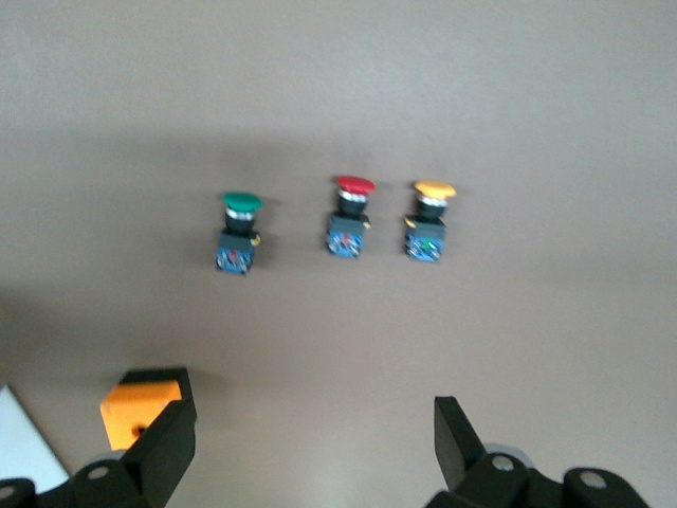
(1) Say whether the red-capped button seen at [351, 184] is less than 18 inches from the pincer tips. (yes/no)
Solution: yes
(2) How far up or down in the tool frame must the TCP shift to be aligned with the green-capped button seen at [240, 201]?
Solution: The gripper's vertical error to the green-capped button seen at [240, 201], expressed in its own frame, is 8.4 centimeters up.
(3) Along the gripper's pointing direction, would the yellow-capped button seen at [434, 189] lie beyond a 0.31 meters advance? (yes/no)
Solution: no
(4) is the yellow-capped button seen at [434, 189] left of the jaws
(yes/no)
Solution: no
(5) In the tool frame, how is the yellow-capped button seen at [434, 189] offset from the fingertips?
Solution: Go 10.3 centimeters right, 9.6 centimeters up and 24.1 centimeters forward.
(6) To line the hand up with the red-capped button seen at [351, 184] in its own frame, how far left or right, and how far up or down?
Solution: Aligning the claw with the red-capped button seen at [351, 184] in the gripper's own frame takes 2.3 centimeters right and 10.0 centimeters up.
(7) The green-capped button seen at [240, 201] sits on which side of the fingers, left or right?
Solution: From what I can see, left.
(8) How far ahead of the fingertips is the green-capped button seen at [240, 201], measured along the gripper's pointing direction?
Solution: 24.3 centimeters ahead.
